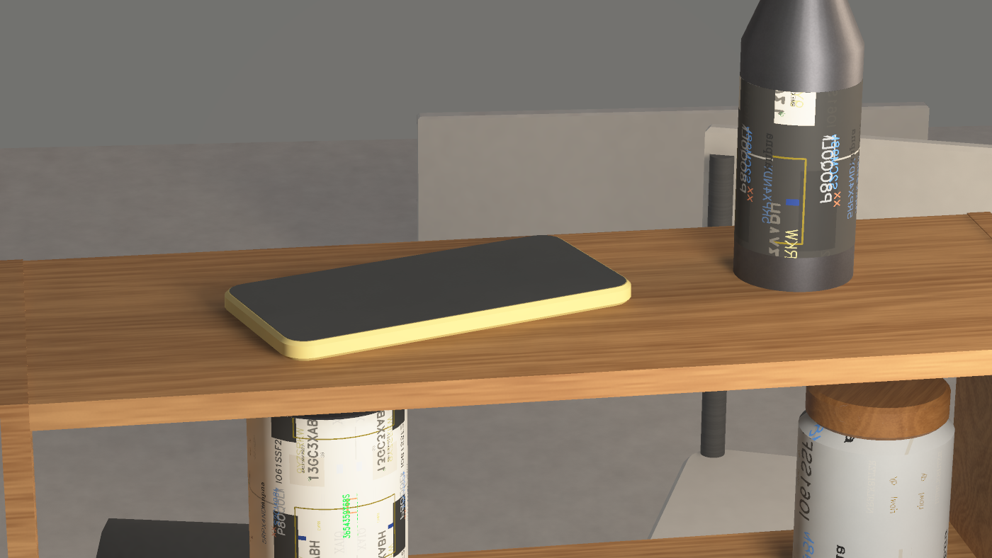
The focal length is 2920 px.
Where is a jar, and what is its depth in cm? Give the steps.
Location: (874, 470)
Edge pixels: (796, 464), (952, 471)
Size in pixels = √((952 - 796)² + (471 - 464)²) = 156 px
Actual size ≈ 6.7 cm
Distance = focal length × actual size / size in pixels = 2920 × 6.7 / 156 = 125.4 cm
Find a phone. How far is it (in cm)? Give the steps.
Location: (424, 297)
Edge pixels: (247, 326), (608, 267)
Size in pixels = √((608 - 247)² + (326 - 267)²) = 366 px
Actual size ≈ 15.7 cm
Distance = focal length × actual size / size in pixels = 2920 × 15.7 / 366 = 125.3 cm
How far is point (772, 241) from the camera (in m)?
1.207
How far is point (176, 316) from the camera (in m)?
1.181
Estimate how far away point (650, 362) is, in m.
1.136
